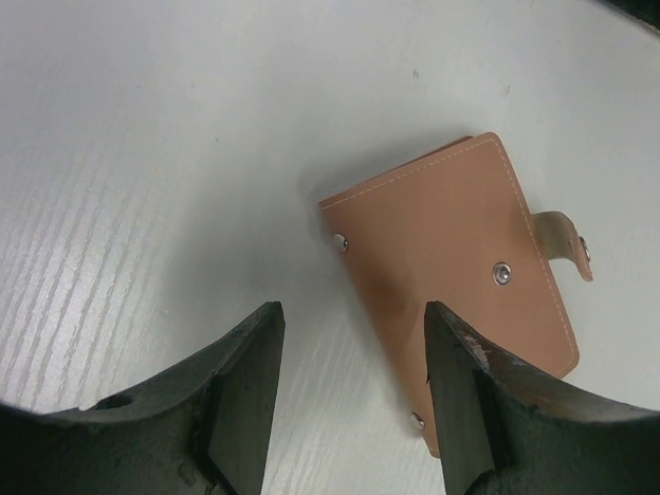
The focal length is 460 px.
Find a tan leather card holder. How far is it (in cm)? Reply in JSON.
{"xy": [440, 238], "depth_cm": 16.5}
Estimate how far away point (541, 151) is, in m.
0.20
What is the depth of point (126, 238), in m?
0.14
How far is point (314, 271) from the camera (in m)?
0.17
